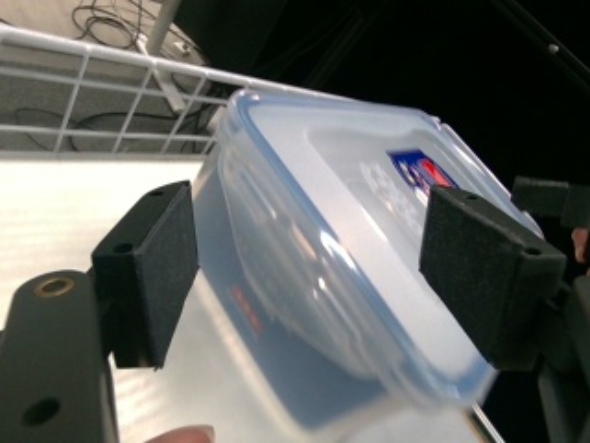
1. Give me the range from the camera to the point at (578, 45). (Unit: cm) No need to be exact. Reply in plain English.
Along the camera's viewing axis, the point at (578, 45) is 64 cm out.
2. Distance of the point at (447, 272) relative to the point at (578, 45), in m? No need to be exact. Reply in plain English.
Measured point to point, the point at (578, 45) and the point at (447, 272) are 0.74 m apart.
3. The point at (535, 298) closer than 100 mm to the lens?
Yes.
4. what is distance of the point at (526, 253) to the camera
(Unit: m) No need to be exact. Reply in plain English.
The point at (526, 253) is at a depth of 0.08 m.
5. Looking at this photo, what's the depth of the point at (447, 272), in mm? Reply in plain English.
The estimated depth of the point at (447, 272) from the camera is 103 mm.
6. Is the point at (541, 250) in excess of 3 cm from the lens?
Yes.
